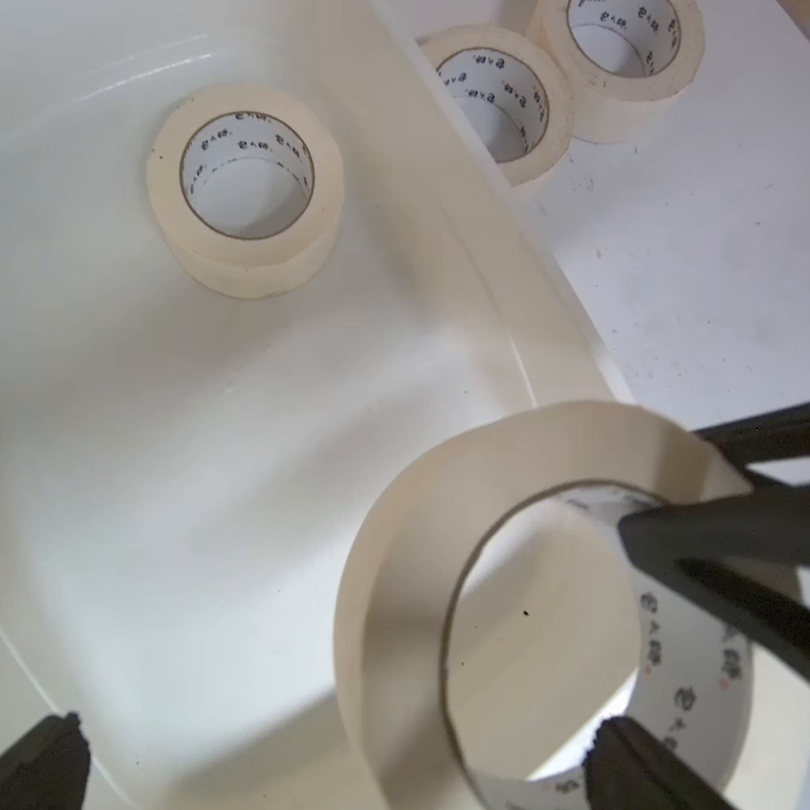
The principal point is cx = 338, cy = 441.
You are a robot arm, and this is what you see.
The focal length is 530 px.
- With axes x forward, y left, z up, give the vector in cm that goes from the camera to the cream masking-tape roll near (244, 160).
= (35.5, 6.4, 18.0)
